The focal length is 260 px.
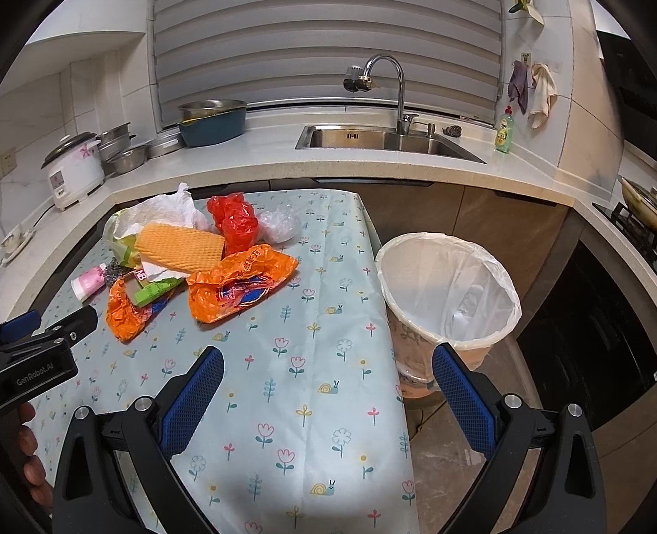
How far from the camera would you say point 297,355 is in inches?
10.03

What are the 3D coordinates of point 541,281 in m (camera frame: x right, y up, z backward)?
(0.882, -0.048, -0.795)

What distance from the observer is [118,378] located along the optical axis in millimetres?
213

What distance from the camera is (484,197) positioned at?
2.006ft

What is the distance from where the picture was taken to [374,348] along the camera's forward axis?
25.7 centimetres

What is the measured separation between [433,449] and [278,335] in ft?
2.85

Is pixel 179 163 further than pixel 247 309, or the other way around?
pixel 179 163

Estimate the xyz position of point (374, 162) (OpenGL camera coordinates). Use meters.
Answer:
(0.105, 0.240, -0.550)

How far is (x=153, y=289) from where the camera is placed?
282 mm

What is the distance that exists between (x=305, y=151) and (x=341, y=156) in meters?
0.10

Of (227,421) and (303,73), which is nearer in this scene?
(227,421)

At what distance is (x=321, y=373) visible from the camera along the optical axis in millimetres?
238

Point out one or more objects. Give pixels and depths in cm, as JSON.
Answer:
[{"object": "lined trash bin", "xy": [448, 289], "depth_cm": 49.5}]

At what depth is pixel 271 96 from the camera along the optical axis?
3.073 ft

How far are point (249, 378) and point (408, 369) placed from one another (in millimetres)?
248

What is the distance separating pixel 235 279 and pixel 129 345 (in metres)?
0.18

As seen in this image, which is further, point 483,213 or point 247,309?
point 483,213

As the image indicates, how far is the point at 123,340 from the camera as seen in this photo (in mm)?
248
